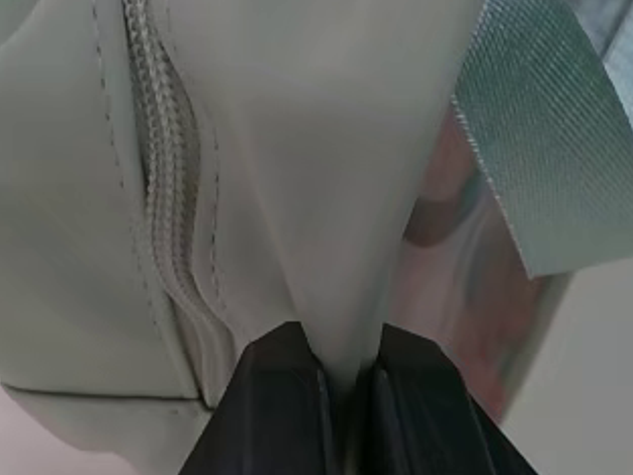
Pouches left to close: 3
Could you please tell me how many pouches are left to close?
There are 3 pouches left to close.

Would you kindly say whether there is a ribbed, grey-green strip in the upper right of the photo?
Yes, there is a ribbed, grey-green strip in the upper right.

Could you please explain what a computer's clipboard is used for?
A clipboard temporarily holds copied or cut data so that it can be pasted elsewhere.

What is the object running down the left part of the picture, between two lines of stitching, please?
It is a zip.

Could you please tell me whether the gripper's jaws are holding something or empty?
The gripper's jaws are closed on a piece of the pale grey material.

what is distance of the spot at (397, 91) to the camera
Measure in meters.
0.076 m

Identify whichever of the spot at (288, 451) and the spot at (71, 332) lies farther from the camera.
The spot at (71, 332)

